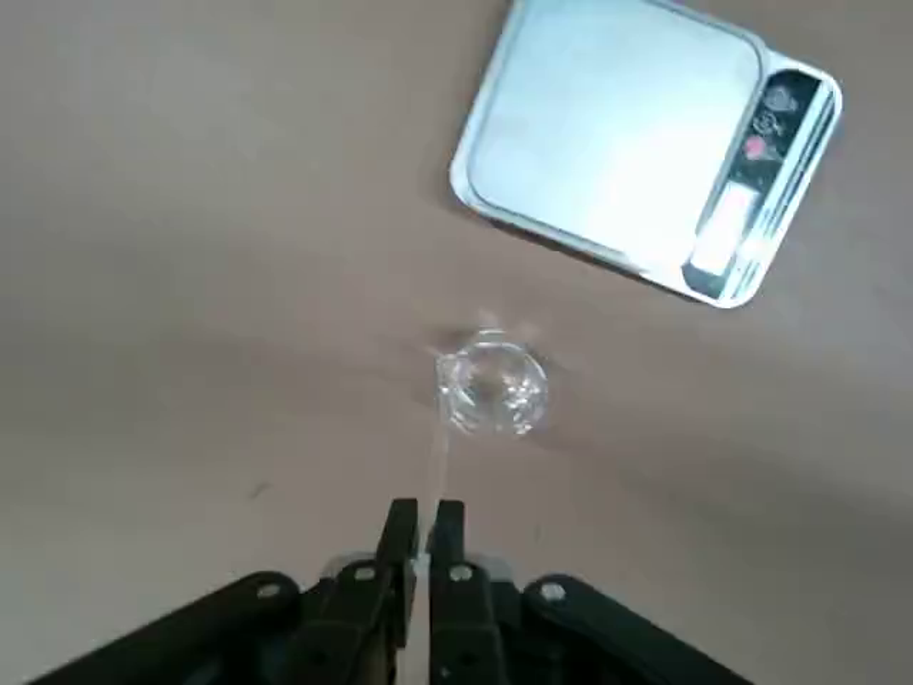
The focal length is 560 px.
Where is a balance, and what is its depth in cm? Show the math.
Location: (642, 143)
Edge pixels: (486, 72), (803, 198)
Size in pixels = sqrt((803 - 486)**2 + (198 - 72)**2) = 341 px
Actual size ~ 20.6 cm
Depth = focal length * actual size / size in pixels = 560 * 20.6 / 341 = 33.8 cm
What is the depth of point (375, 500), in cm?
39.9
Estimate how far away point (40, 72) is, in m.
0.36
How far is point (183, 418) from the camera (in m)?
0.39
